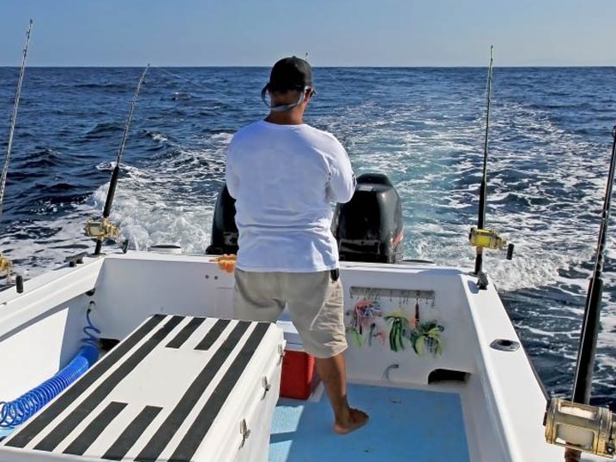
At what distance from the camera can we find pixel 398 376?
2775 mm

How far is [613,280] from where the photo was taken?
5582 mm

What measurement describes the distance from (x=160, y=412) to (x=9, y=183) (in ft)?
27.4

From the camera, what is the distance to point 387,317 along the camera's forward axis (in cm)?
271

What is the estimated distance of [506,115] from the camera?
48.2ft

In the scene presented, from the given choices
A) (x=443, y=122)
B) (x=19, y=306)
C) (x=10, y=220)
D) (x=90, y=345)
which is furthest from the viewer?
(x=443, y=122)

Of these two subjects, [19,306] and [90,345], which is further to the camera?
[90,345]

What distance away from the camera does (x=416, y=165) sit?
335 inches

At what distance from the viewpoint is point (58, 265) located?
5.62 m

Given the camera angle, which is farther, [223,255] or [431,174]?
[431,174]

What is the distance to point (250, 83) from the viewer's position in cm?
2555

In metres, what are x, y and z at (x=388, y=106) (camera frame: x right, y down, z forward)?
(1.69, -2.63, 13.98)

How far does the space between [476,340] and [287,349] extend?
2.38 ft

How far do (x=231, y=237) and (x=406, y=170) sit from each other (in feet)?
17.3

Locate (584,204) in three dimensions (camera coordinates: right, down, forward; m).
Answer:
(3.19, -0.31, 7.76)

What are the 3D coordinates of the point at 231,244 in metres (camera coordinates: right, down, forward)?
(-0.38, 0.07, 3.28)

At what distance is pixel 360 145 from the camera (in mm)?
9397

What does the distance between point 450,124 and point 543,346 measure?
7687mm

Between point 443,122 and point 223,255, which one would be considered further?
point 443,122

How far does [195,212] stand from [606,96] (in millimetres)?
20157

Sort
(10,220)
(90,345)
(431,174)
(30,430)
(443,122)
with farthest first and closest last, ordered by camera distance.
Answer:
1. (443,122)
2. (431,174)
3. (10,220)
4. (90,345)
5. (30,430)

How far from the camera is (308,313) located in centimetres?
210

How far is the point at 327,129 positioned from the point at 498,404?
30.3ft
